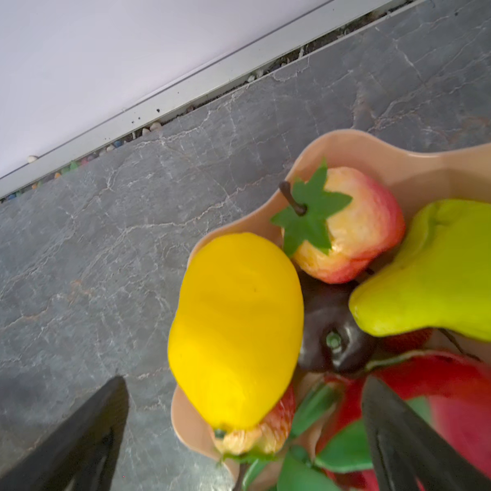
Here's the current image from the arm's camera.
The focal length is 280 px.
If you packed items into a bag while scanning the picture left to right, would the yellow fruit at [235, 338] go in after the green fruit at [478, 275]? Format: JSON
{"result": "no"}
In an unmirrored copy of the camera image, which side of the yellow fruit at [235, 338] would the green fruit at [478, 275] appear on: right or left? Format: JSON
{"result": "right"}
